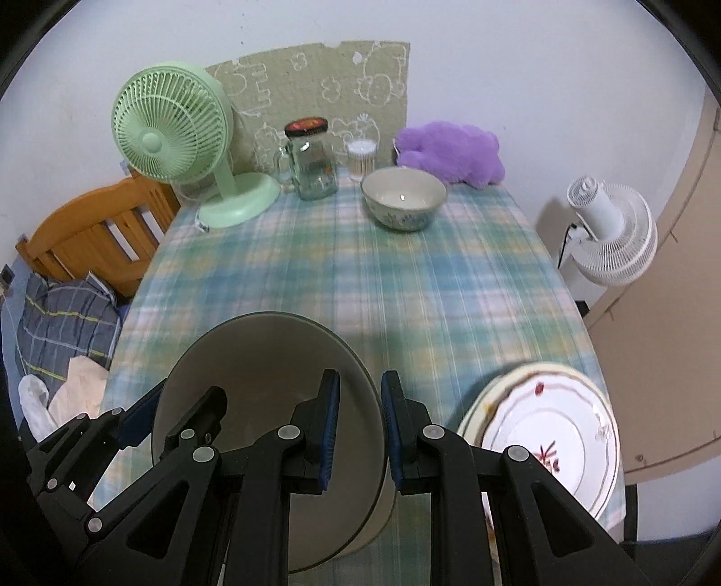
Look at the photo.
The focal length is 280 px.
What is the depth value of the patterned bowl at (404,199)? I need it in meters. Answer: It's roughly 0.415 meters from the lens.
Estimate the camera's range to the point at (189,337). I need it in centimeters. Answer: 32.0 centimeters or so.
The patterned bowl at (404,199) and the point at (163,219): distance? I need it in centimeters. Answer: ~58.7 centimeters
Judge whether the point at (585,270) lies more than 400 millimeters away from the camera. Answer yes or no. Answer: Yes.
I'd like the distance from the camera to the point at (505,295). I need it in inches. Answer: Close to 13.5 inches.
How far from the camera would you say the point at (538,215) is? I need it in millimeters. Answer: Estimated at 659 millimeters.
